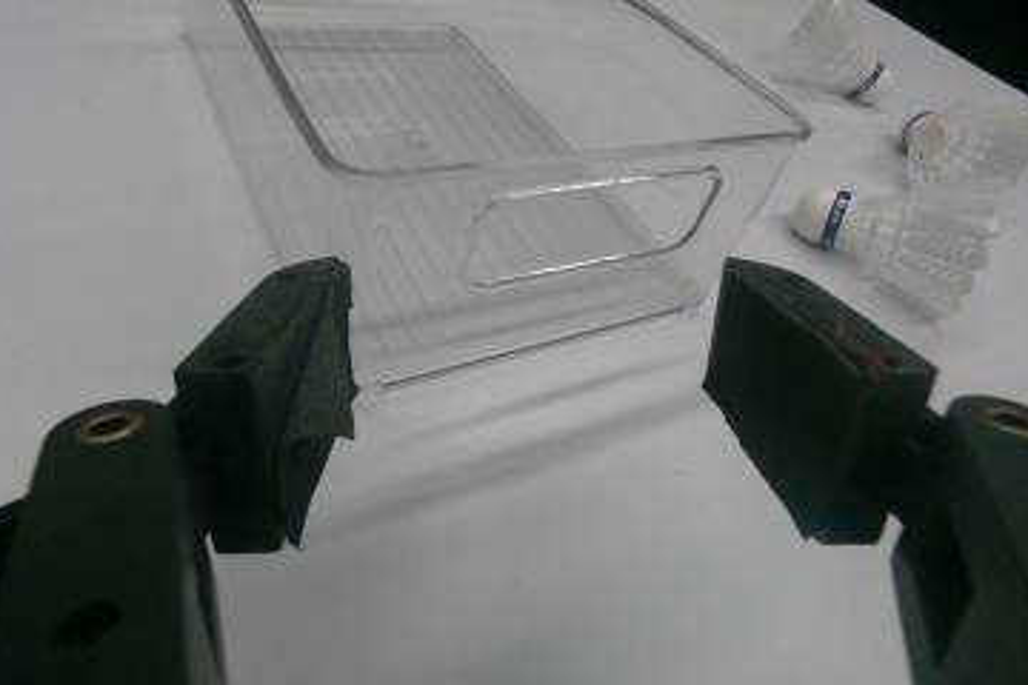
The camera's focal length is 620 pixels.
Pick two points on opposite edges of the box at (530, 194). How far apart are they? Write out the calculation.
True size: about 18.5 cm
Edges: (255, 194), (763, 194)
Size in pixels = 763 - 255 = 508 px
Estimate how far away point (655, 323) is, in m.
0.235
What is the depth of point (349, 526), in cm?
15.6
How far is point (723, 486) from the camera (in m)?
0.191
